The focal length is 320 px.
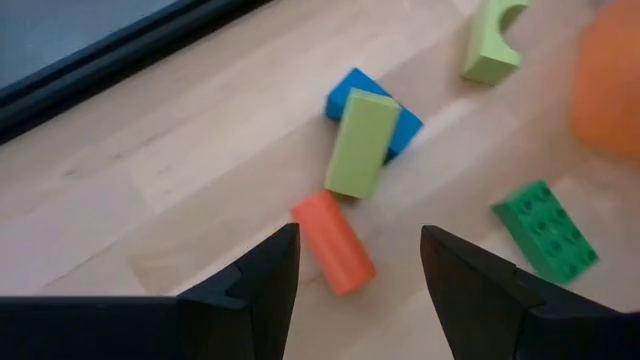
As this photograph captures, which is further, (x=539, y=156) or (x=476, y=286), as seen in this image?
(x=539, y=156)

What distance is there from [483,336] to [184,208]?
0.646 feet

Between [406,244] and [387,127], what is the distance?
3.43 inches

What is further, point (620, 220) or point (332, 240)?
point (620, 220)

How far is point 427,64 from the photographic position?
252 mm

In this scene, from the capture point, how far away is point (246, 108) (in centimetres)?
23.4

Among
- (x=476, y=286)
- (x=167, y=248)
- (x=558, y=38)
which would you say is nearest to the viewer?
(x=476, y=286)

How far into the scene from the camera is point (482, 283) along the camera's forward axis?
70 millimetres

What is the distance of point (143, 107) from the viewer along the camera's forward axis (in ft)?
0.75

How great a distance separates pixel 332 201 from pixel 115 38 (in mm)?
184

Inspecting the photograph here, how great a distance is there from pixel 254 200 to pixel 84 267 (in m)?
0.12

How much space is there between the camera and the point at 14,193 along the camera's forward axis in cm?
21.2

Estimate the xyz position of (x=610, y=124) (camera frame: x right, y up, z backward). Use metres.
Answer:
(0.197, 0.041, -0.220)

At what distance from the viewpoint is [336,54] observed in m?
0.25

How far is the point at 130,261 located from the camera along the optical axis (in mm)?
209

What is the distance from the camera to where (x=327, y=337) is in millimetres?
209

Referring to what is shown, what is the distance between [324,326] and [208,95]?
17.9cm

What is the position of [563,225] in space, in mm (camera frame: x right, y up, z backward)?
(161, -28, -214)

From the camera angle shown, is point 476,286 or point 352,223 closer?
point 476,286

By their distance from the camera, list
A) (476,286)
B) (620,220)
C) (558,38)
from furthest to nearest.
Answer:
(558,38) > (620,220) > (476,286)

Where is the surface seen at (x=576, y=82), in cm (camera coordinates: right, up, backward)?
(20.2, 8.1, -25.5)

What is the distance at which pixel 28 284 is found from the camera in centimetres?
20.3

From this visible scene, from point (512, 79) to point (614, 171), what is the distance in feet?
0.34
